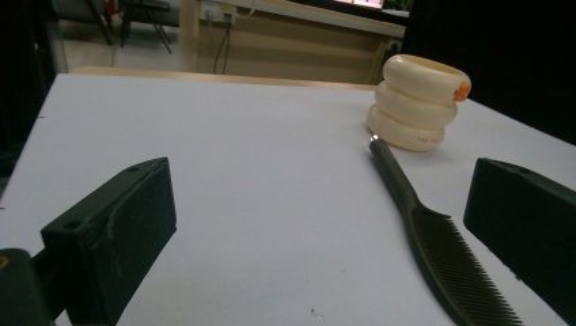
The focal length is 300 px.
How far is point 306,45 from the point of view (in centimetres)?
166.9

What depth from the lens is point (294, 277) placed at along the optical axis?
17.7 centimetres

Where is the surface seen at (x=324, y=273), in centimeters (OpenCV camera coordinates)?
(2.2, 6.9, 18.4)

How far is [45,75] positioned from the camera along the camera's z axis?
1198mm

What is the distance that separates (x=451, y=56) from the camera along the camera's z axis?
96.3cm

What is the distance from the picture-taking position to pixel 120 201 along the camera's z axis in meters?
0.065

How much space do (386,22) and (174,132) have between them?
67.97 inches

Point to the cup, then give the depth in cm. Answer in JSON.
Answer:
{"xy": [417, 102], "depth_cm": 34.0}

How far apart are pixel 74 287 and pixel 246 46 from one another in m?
1.646

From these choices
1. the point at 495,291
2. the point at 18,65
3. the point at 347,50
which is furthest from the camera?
the point at 347,50

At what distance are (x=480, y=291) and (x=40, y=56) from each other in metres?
1.553

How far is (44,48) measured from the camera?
1.152 metres

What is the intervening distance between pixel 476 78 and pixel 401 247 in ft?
2.852

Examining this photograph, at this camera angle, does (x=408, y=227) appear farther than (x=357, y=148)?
No

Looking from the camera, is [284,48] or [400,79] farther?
[284,48]

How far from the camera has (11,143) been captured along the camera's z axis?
116.4 cm

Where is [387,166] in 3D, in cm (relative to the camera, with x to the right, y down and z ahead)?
(9.9, 0.3, 29.4)

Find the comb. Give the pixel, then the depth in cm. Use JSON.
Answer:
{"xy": [435, 238], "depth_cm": 22.6}

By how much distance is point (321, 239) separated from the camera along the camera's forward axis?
8.21 inches
